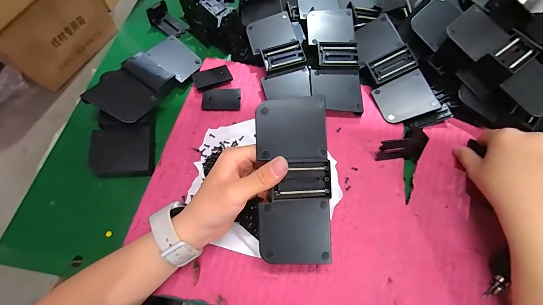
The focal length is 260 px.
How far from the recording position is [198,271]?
0.297 meters

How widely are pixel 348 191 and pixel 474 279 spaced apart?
0.535 feet

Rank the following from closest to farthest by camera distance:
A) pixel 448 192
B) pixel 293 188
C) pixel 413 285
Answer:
pixel 293 188
pixel 413 285
pixel 448 192

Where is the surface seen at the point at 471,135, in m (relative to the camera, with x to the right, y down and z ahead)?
(0.281, -0.024, 0.370)

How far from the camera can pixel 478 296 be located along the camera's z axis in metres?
0.287

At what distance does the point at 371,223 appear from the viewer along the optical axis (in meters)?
0.319

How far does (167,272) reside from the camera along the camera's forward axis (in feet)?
0.883

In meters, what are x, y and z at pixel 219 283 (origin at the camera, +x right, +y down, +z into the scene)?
(-0.058, 0.145, 0.290)

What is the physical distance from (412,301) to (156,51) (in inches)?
18.28

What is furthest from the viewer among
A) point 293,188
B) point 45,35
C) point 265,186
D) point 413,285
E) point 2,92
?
point 2,92

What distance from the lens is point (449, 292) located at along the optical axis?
289 mm

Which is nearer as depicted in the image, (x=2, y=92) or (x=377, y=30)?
(x=377, y=30)

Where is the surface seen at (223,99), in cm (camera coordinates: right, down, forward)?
(-7.1, -7.8, 38.4)

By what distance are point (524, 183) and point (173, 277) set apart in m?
0.374

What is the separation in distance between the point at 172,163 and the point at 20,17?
1189 mm

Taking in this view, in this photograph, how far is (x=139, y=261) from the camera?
248 millimetres

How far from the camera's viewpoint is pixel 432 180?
0.341 meters

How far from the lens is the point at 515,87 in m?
0.326

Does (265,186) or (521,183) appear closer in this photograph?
(265,186)

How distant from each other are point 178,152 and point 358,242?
25.3 cm

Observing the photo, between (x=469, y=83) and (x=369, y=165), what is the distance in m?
0.179

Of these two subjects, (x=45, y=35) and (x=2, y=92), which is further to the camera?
(x=2, y=92)

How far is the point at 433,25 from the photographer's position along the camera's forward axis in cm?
37.2
